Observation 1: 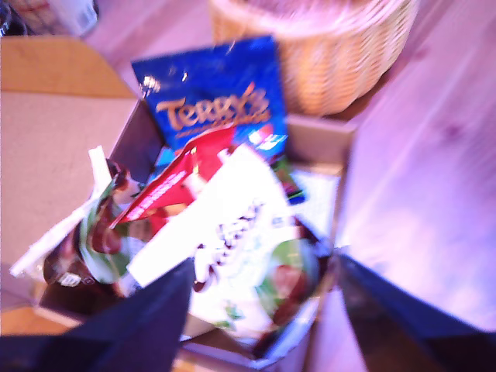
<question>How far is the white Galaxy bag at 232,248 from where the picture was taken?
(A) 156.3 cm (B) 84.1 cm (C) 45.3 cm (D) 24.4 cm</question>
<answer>(D) 24.4 cm</answer>
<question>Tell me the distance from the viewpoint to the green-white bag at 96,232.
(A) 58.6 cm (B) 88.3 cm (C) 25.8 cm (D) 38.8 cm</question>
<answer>(C) 25.8 cm</answer>
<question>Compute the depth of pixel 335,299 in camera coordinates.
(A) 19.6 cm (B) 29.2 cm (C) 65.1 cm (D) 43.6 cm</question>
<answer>(B) 29.2 cm</answer>
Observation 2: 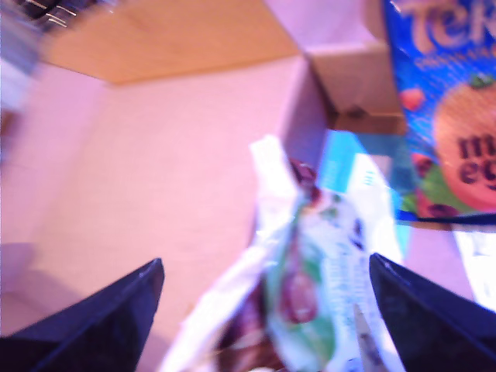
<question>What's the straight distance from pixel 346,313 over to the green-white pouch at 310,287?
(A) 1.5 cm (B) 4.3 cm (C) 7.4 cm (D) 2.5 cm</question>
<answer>(D) 2.5 cm</answer>
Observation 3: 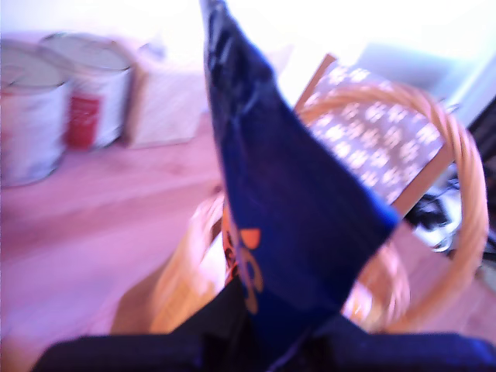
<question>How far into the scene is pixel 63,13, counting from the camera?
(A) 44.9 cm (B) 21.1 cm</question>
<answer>(A) 44.9 cm</answer>
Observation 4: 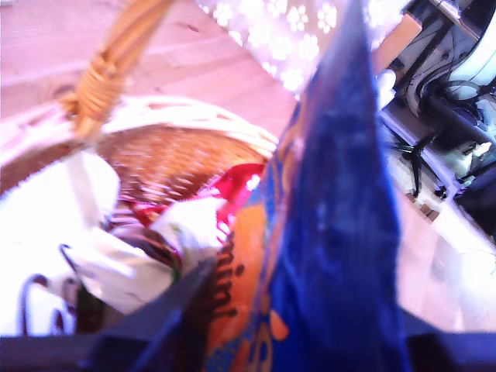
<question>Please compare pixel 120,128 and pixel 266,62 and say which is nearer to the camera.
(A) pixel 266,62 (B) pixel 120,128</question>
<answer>(B) pixel 120,128</answer>
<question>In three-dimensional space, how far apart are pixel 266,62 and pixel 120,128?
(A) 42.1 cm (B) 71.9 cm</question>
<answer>(A) 42.1 cm</answer>
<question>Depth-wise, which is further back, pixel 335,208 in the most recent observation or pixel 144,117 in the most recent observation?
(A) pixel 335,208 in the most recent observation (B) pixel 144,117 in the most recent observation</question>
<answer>(B) pixel 144,117 in the most recent observation</answer>
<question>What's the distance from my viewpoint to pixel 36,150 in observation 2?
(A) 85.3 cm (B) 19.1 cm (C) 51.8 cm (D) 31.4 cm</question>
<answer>(D) 31.4 cm</answer>
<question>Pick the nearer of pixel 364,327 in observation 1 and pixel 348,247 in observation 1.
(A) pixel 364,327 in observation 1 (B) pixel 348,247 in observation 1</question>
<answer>(A) pixel 364,327 in observation 1</answer>
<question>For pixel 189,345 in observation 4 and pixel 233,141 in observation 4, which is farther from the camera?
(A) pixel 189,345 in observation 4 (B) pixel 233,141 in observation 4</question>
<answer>(B) pixel 233,141 in observation 4</answer>
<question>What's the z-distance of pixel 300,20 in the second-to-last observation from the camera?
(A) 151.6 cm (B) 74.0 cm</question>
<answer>(B) 74.0 cm</answer>
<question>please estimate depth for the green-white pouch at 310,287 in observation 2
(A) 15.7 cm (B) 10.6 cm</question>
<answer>(A) 15.7 cm</answer>
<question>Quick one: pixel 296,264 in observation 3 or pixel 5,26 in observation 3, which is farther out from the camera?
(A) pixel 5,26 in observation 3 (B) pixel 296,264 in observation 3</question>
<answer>(A) pixel 5,26 in observation 3</answer>
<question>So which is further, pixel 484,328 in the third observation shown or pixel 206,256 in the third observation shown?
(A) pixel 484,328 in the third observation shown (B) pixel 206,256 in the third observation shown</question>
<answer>(A) pixel 484,328 in the third observation shown</answer>
